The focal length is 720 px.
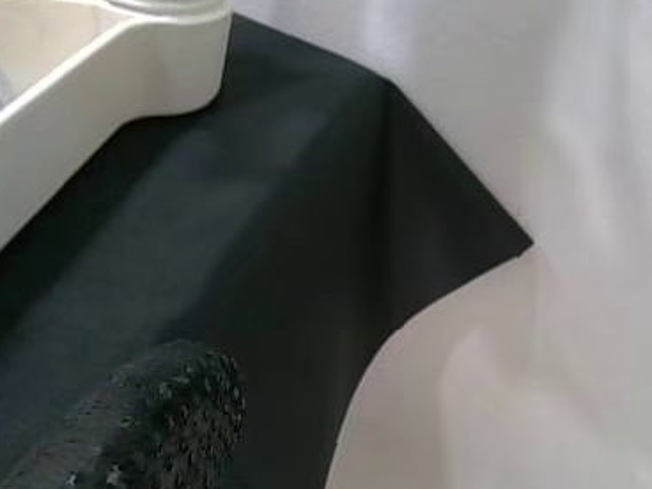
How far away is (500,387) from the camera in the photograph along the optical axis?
40.1 cm

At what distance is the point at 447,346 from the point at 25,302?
237 millimetres

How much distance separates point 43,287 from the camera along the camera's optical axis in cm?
22.4

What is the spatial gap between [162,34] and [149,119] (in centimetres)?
3.1

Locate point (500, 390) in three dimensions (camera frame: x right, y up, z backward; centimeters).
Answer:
(10.0, -8.4, -40.3)

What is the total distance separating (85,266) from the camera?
0.763 feet

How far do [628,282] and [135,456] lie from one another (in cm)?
31.4

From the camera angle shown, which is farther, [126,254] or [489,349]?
[489,349]

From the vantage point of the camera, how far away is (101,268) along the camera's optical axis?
0.233m

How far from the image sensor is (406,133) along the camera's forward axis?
33.5cm

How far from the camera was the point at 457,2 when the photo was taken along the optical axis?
0.297 m

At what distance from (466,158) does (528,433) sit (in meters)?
0.181

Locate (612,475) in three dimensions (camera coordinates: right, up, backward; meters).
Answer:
(0.172, -0.139, -0.411)

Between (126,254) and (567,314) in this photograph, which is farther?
(567,314)

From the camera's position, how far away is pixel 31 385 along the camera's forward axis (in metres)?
0.202

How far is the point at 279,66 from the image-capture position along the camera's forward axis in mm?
328

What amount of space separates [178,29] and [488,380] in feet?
0.806

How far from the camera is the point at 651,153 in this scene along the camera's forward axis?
300mm

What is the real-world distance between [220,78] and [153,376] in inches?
9.40

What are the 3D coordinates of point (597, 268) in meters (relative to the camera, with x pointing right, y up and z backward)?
(0.132, -0.011, -0.339)

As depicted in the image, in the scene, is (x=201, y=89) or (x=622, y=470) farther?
(x=622, y=470)
